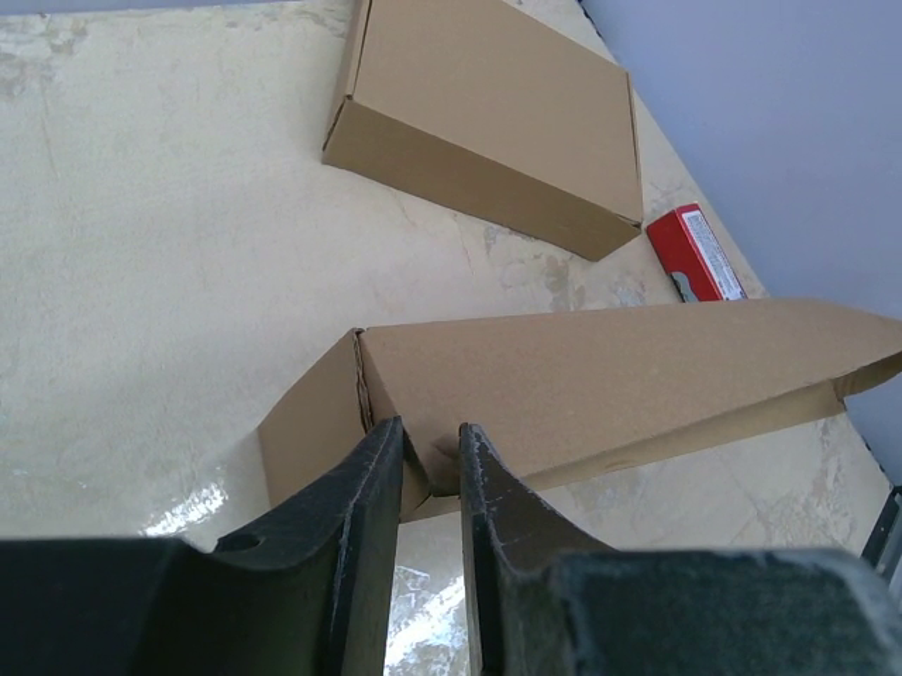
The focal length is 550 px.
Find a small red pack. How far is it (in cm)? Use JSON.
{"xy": [687, 247], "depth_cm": 52.7}
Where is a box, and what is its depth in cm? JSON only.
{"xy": [471, 109], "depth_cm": 41.0}
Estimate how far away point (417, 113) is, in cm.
38.3
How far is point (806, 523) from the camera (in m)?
0.53
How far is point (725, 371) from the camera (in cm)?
20.3
